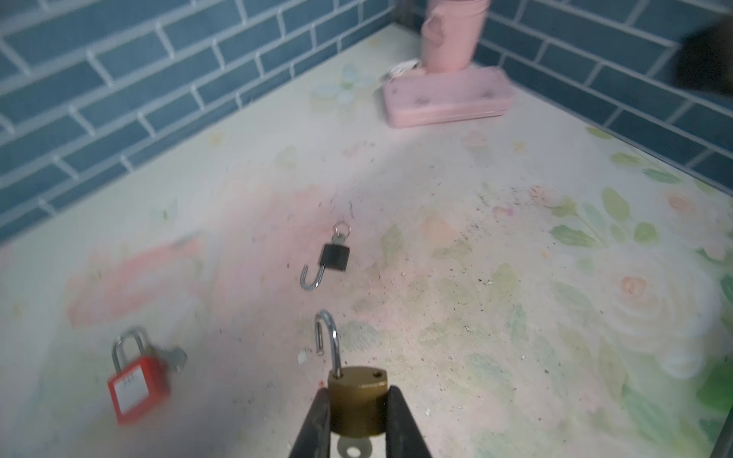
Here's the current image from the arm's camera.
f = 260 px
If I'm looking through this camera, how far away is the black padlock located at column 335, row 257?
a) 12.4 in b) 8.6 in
a)
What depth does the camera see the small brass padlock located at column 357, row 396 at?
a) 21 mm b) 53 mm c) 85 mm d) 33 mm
c)
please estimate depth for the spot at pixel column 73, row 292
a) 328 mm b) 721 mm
a)
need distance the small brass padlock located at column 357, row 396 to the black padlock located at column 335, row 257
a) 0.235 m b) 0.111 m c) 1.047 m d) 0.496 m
a)
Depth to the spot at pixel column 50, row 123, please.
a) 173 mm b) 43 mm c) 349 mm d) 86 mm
c)
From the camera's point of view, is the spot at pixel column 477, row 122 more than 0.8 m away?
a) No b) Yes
a)
